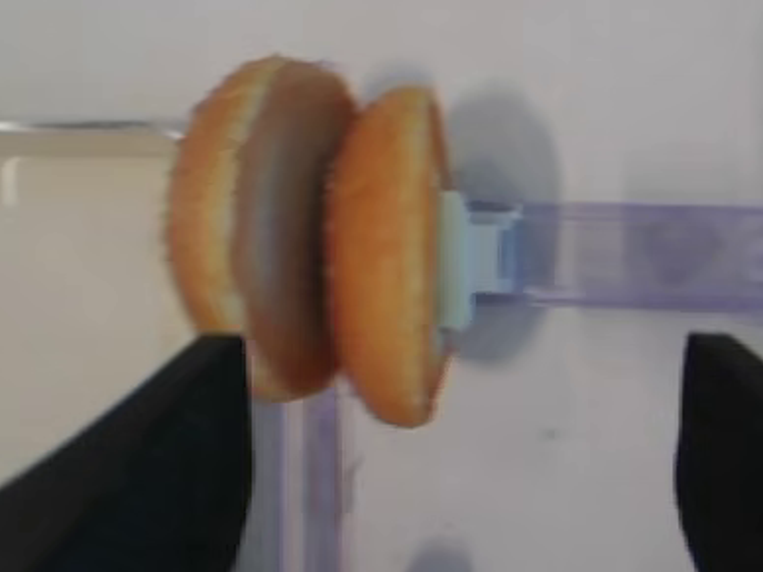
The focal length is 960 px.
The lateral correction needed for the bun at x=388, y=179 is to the left.
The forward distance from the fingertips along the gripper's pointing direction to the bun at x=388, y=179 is 10.7 cm.
